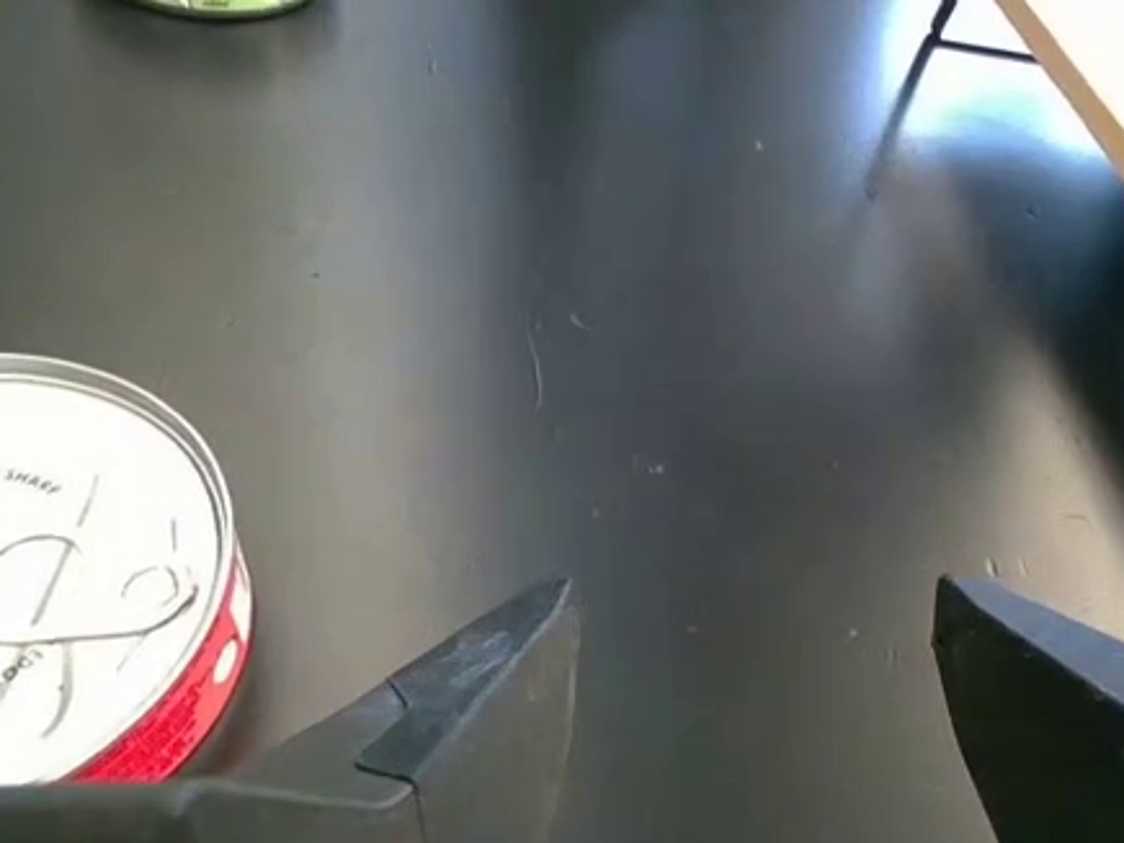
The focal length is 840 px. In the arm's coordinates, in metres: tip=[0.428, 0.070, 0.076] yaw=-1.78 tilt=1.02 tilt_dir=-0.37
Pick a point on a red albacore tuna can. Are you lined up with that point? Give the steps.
Red albacore tuna can: at (50, 578)
Going straight down, the gripper lands at: (640, 788)
Offset right in the picture ≈ -0.107 m
Offset up in the picture ≈ 0.016 m
Picture right, in the arm's axes = (cos(yaw), sin(yaw)) = (cos(-1.78), sin(-1.78)) = (-0.208, -0.978)
Picture up, in the arm's axes = (-sin(yaw), cos(yaw)) = (0.978, -0.208)
Move = offset right × picture right + offset up × picture up = -0.107 × (-0.208, -0.978) + 0.016 × (0.978, -0.208) = (0.038, 0.101) m
New position = tip + move = (0.428, 0.070) + (0.038, 0.101) = (0.466, 0.171) m
Length of the move = √(0.038² + 0.101²) = 0.108 m
Lined up (within 0.02 m)? 0.108 ≥ 0.02, so no
